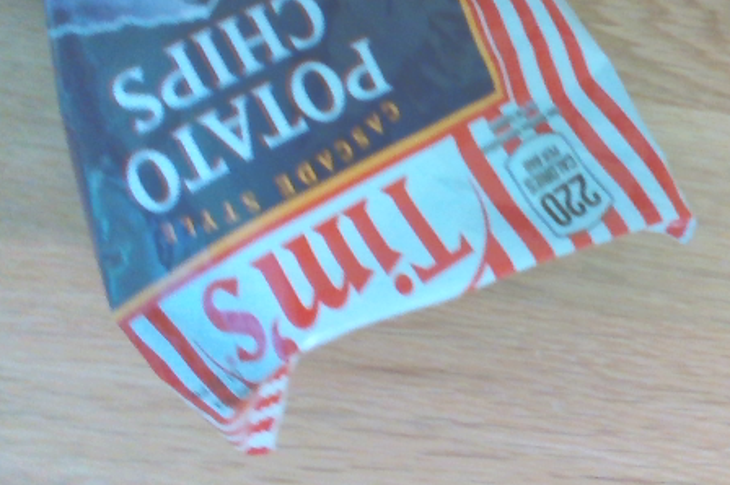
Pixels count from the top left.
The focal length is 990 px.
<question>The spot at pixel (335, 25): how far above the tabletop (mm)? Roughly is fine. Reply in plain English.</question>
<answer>Measured up from the tabletop, the spot at pixel (335, 25) is at 52 mm.</answer>
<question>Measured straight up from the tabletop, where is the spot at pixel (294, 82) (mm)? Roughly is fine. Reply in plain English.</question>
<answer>Relative to the tabletop, the height of the spot at pixel (294, 82) is 53 mm.</answer>
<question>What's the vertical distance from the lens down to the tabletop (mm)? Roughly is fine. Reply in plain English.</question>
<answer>The camera is 231 mm above the tabletop.</answer>
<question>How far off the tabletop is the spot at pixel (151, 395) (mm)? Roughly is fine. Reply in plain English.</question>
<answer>Relative to the tabletop, the height of the spot at pixel (151, 395) is 0 mm.</answer>
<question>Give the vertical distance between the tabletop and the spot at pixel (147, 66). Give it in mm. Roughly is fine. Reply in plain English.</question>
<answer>Relative to the tabletop, the height of the spot at pixel (147, 66) is 51 mm.</answer>
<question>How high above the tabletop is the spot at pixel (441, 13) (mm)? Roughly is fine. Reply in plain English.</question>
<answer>The spot at pixel (441, 13) is 48 mm above the tabletop.</answer>
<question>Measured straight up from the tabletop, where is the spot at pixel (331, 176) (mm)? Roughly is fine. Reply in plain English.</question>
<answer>Relative to the tabletop, the height of the spot at pixel (331, 176) is 54 mm.</answer>
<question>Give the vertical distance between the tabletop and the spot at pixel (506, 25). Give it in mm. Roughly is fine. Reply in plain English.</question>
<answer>Measured up from the tabletop, the spot at pixel (506, 25) is at 45 mm.</answer>
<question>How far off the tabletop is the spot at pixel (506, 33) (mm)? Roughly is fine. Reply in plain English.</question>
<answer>Measured up from the tabletop, the spot at pixel (506, 33) is at 45 mm.</answer>
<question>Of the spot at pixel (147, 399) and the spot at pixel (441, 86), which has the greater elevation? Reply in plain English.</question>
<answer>Of the spot at pixel (147, 399) and the spot at pixel (441, 86), the spot at pixel (441, 86) is higher.</answer>
